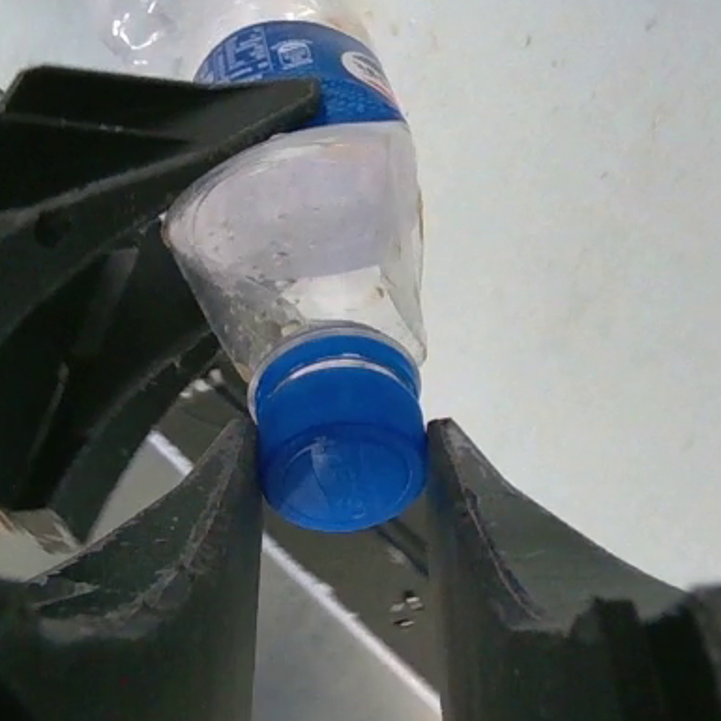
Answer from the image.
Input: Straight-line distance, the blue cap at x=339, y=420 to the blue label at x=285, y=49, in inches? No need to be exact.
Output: About 5 in.
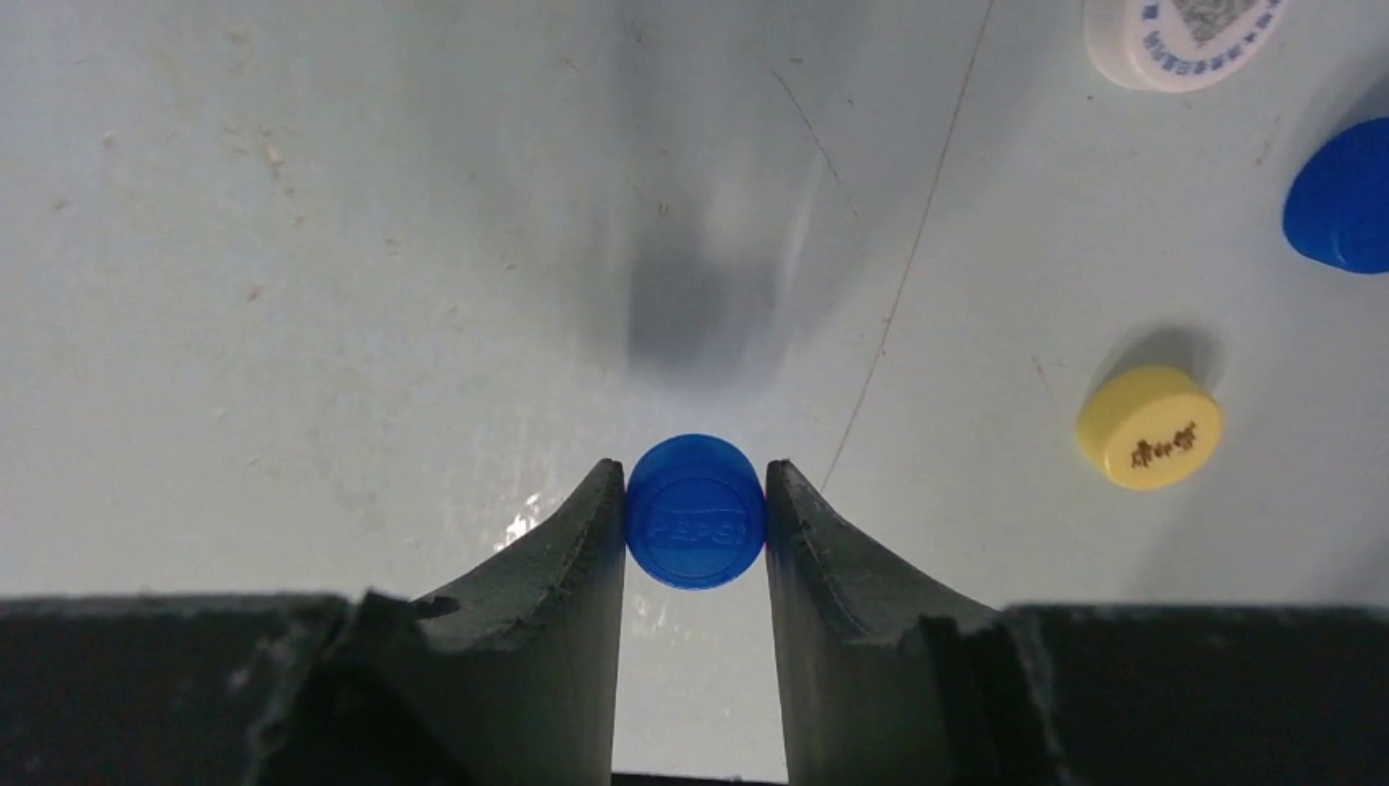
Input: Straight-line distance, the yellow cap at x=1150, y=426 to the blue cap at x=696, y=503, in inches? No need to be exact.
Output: About 4 in.
